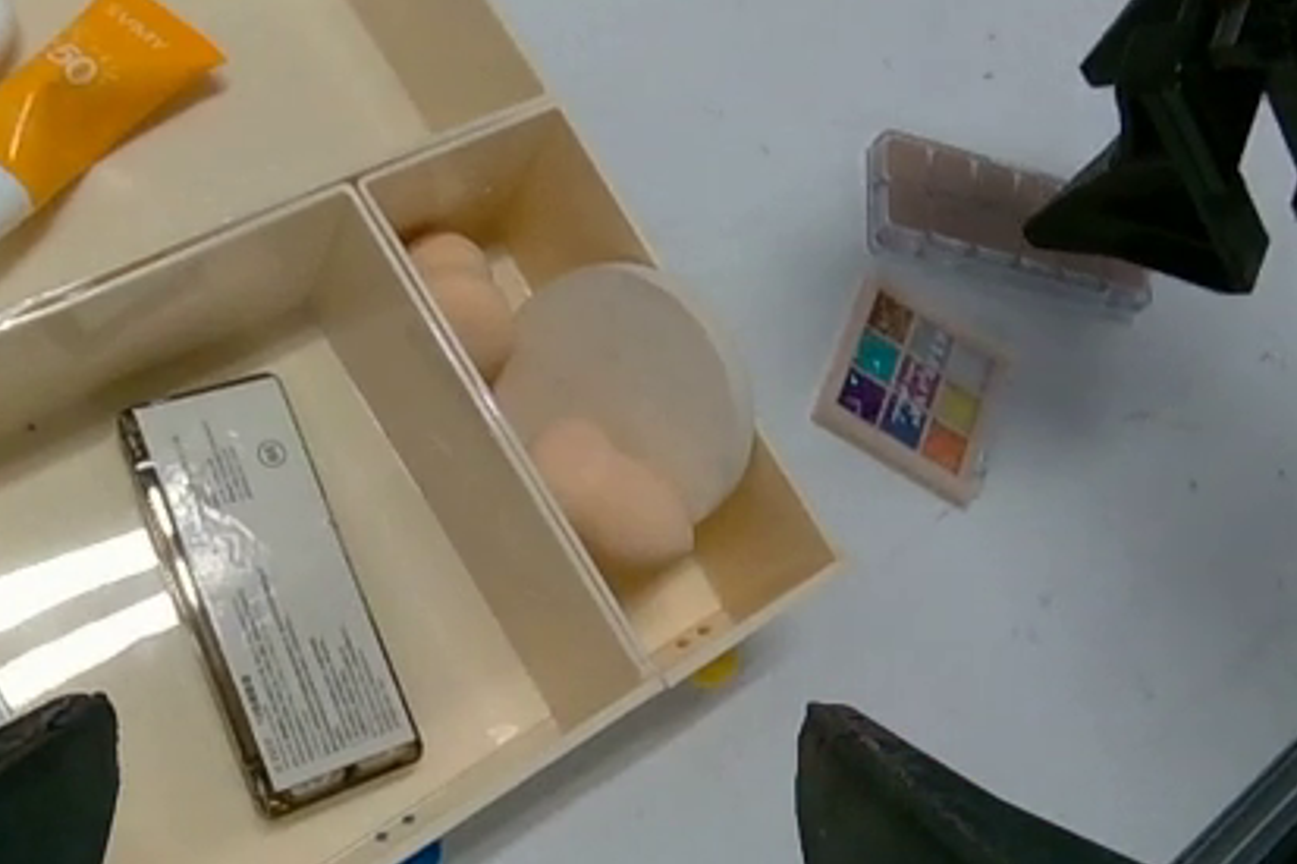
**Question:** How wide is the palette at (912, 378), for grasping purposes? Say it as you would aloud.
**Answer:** Seven centimetres

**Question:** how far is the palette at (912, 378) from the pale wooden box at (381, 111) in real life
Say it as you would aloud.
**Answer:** Twenty-two centimetres

